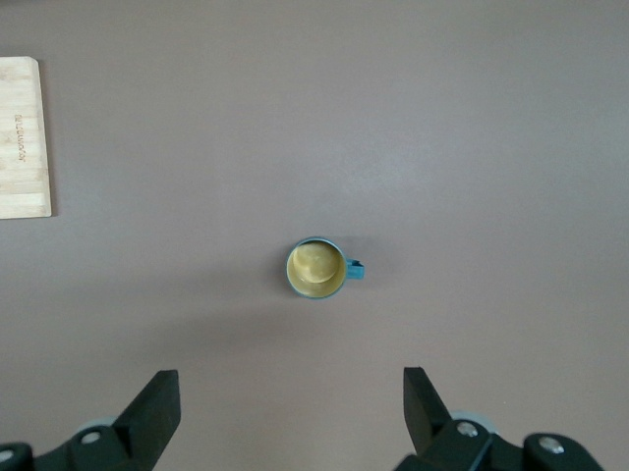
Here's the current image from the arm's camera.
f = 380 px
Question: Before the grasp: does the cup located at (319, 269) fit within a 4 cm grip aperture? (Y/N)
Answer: N

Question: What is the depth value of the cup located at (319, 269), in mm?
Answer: Looks like 593 mm.

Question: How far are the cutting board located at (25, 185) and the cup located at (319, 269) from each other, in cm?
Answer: ~46.7 cm

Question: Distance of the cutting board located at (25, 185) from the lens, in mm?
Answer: 572 mm, roughly.

